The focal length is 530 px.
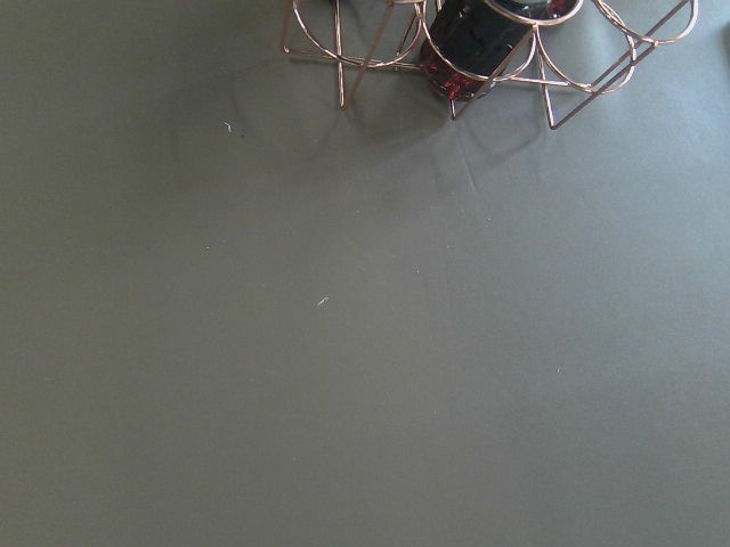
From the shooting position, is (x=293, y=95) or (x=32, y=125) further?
(x=293, y=95)

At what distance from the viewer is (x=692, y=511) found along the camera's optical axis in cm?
39.9

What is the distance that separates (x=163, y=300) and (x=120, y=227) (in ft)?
0.176

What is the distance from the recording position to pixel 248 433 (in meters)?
0.325

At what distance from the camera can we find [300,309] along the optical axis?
35.1 cm

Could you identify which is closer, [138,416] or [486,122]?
[138,416]

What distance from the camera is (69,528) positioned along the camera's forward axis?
288mm

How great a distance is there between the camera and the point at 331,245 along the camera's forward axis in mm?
368

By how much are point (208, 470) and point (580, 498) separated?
0.257m

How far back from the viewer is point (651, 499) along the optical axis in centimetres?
39.2

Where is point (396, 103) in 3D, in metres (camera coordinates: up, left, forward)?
(0.134, -0.024, 0.410)

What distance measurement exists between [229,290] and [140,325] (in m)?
0.057

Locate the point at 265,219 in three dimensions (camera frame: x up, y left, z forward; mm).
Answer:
(39, 68, 359)

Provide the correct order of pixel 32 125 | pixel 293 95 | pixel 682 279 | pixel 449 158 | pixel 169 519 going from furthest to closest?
pixel 682 279 → pixel 449 158 → pixel 293 95 → pixel 32 125 → pixel 169 519

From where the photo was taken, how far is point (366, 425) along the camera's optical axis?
0.346 m

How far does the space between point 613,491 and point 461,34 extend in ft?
1.123

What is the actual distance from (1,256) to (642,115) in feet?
1.681

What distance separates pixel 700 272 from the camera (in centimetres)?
45.6

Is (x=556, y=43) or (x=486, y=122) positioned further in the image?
(x=556, y=43)

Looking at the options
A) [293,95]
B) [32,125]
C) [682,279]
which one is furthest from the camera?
[682,279]

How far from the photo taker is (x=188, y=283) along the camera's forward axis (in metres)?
0.335

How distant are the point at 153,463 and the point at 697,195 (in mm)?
489

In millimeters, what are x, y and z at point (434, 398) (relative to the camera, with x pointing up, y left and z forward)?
(-83, -47, 363)
